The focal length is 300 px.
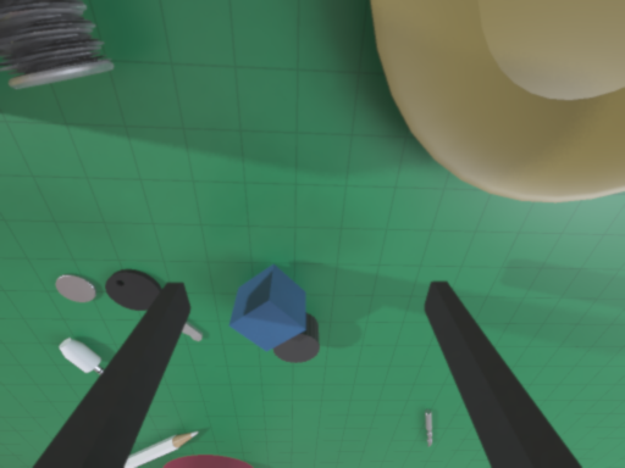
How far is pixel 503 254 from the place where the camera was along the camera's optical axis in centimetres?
15.0

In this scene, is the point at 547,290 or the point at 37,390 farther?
the point at 37,390

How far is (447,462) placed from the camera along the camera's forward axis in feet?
0.94

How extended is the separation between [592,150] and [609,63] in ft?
0.09

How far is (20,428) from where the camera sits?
0.755 feet

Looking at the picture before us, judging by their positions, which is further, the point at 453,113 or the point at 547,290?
the point at 547,290

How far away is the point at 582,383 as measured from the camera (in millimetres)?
216

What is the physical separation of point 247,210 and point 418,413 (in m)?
0.21

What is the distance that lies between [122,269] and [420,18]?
16.0cm

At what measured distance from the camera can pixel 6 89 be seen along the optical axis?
104mm

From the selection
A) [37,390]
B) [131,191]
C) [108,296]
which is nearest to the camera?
[131,191]

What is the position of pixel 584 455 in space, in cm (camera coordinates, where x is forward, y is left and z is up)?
(28.5, -25.7, -21.0)

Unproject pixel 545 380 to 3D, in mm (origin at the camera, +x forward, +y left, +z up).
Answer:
(213, -165, -104)

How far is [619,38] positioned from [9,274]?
0.27 metres

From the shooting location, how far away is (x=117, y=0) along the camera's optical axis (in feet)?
0.30

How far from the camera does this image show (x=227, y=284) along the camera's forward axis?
156mm

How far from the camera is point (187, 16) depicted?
0.10 metres

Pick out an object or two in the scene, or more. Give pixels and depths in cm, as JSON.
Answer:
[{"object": "key", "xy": [139, 294], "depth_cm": 15.4}, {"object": "plug", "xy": [81, 356], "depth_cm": 17.2}, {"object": "cap", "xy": [300, 344], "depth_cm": 16.0}, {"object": "coin", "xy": [76, 288], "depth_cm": 15.2}, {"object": "block", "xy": [269, 308], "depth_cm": 13.1}, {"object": "pencil", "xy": [158, 450], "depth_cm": 23.9}]
